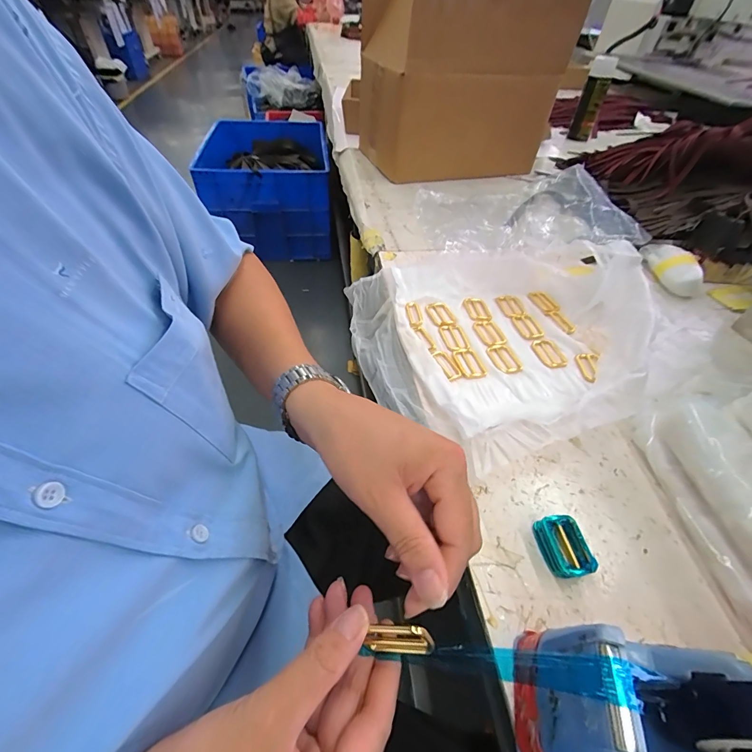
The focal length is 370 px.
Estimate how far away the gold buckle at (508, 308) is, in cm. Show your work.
Endpoints: (504, 295), (518, 318)
Actual size ≈ 3.8 cm
Apparent size = √((518 − 504)² + (318 − 295)²) = 27 px
Distance = focal length × actual size / apparent size = 370 × 3.8 / 27 = 52.1 cm
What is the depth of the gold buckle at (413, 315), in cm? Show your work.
Endpoints: (410, 302), (417, 326)
Actual size ≈ 3.3 cm
Apparent size = √((417 − 410)² + (326 − 302)²) = 25 px
Distance = focal length × actual size / apparent size = 370 × 3.3 / 25 = 48.8 cm
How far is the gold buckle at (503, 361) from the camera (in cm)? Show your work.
Endpoints: (494, 344), (513, 373)
Actual size ≈ 4.2 cm
Apparent size = √((513 − 494)² + (373 − 344)²) = 35 px
Distance = focal length × actual size / apparent size = 370 × 4.2 / 35 = 44.4 cm
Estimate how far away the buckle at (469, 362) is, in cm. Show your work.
Endpoints: (453, 351), (485, 376)
Actual size ≈ 4.8 cm
Apparent size = √((485 − 453)² + (376 − 351)²) = 41 px
Distance = focal length × actual size / apparent size = 370 × 4.8 / 41 = 43.3 cm
